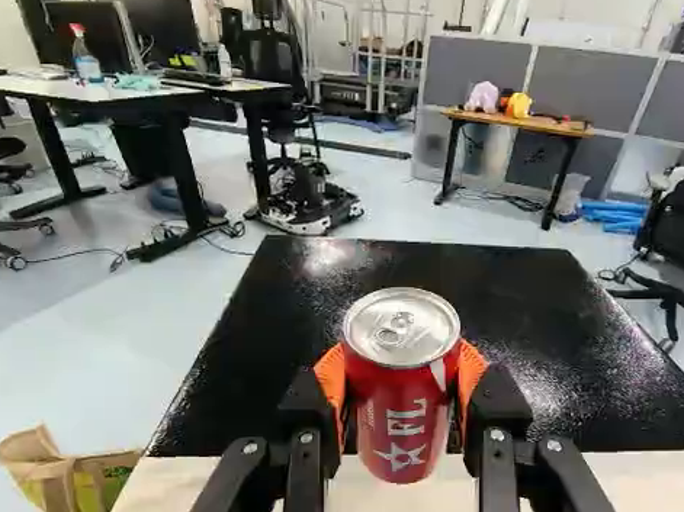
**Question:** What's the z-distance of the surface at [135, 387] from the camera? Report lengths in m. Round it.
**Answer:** 1.28 metres

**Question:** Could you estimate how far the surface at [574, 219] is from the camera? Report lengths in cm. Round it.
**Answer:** 266 centimetres

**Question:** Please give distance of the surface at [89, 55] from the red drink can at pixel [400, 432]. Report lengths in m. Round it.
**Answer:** 2.33 metres

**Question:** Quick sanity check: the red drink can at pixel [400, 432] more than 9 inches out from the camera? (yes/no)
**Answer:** no

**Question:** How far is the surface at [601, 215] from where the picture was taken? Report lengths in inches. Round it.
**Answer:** 101 inches

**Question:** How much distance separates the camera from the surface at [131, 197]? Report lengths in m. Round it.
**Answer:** 2.86 metres

